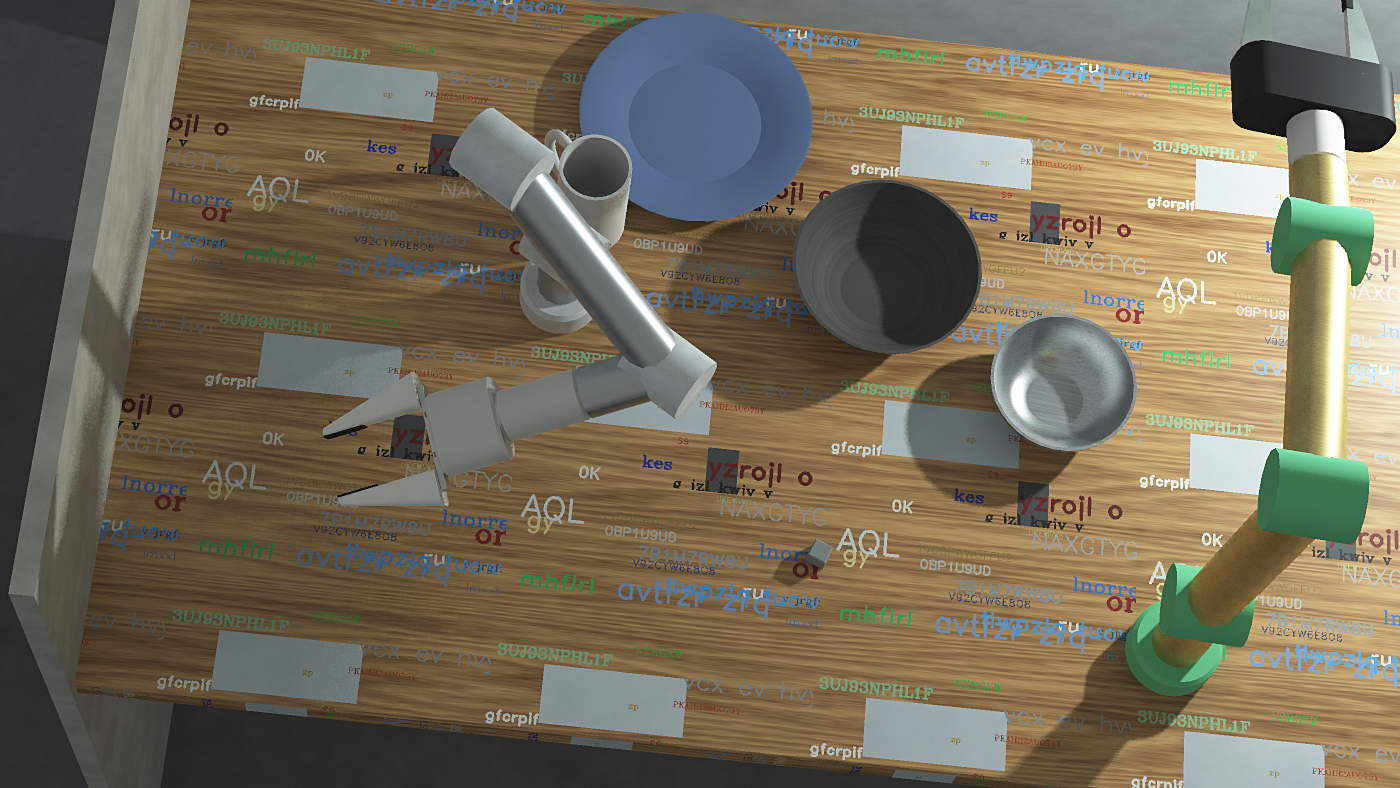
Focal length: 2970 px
Prompt: Estimate the distance from the camera to the plate located at <700, 114>. Answer in metres.
Response: 2.82 m

Prompt: What is the distance between the bowl located at <887, 266> and the plate located at <700, 114>, measured point to point? Answer in metres.
Response: 0.23 m

Prompt: From this vantage point, how far off is the surface at <1142, 608>? Answer in metres.
Response: 2.67 m

Prompt: Let me know the depth of the bowl located at <887, 266>. Answer in metres.
Response: 2.78 m

Prompt: At what distance from the camera does the mug located at <594, 179> appear? Answer in metres.
Response: 2.76 m

Prompt: Can you tell if the surface at <627, 0> is closer to the camera than the block located at <819, 553>? True or false?
Response: False

